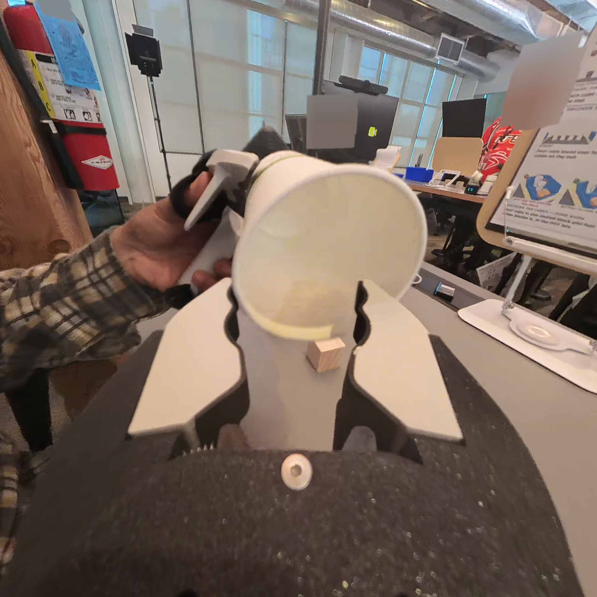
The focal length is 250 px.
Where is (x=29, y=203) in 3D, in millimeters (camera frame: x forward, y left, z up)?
(517, 555, 195)

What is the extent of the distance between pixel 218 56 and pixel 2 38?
4.985m

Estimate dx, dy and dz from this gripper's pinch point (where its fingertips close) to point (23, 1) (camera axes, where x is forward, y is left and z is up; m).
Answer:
(0.301, 0.489, 0.518)

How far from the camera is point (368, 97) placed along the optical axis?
4018 mm

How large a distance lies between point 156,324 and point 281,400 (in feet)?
0.795

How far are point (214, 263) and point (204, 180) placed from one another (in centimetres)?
7.1

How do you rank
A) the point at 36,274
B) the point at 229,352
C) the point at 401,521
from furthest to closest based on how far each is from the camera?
the point at 36,274 > the point at 229,352 > the point at 401,521

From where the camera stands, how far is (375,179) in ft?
0.314

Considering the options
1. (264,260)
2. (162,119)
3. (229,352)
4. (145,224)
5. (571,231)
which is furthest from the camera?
(162,119)

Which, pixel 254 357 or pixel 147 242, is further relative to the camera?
pixel 254 357

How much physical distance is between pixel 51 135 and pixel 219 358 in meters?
0.722

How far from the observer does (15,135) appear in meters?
0.465

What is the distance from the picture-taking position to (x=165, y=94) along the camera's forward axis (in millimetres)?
3903

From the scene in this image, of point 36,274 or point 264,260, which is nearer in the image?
point 264,260

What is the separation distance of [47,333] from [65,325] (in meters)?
0.021

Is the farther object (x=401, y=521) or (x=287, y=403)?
(x=287, y=403)

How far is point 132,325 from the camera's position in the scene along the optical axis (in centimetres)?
28.7

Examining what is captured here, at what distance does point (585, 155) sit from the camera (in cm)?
35.7

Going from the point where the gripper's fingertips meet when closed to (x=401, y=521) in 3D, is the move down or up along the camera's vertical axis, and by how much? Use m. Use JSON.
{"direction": "down", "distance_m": 0.048}

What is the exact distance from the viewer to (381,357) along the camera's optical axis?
8.0 centimetres

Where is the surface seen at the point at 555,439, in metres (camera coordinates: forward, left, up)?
(0.290, -0.297, -0.164)

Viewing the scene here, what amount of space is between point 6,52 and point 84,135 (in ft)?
0.443

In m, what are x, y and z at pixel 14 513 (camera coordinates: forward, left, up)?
(0.230, 0.260, -0.197)

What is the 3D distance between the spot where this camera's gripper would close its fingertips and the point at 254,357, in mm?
245

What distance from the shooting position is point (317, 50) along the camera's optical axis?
111.2 centimetres

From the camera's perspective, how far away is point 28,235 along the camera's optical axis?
539 millimetres

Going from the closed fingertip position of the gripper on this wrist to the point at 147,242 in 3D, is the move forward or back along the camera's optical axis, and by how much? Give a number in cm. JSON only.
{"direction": "forward", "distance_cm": 7.7}
